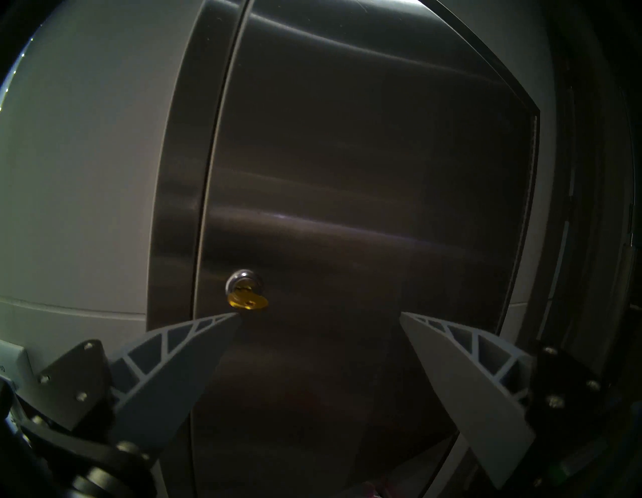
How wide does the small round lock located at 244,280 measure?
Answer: The small round lock located at 244,280: about 0.022m.
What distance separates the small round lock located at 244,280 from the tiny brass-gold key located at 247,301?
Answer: Around 0.014m.
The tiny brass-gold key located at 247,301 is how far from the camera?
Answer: The camera is 0.139m from the tiny brass-gold key located at 247,301.
